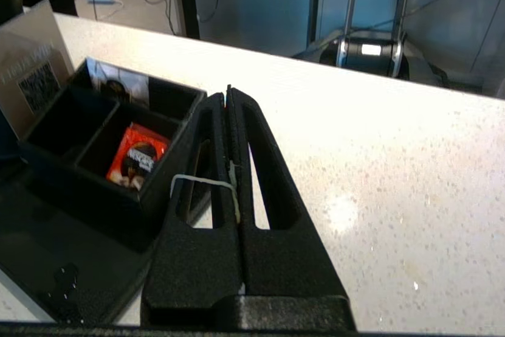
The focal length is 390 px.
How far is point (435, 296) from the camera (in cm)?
29.6
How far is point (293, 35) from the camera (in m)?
1.694
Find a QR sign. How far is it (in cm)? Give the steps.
Pixel: (39, 85)
Edge pixels: (25, 97), (56, 78)
Size in pixels = sqrt((56 - 25)^2 + (97 - 78)^2) = 36 px
True size ≈ 4.1 cm
Depth = focal length * true size / size in pixels = 390 * 4.1 / 36 = 44.4 cm
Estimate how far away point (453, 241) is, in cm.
32.6
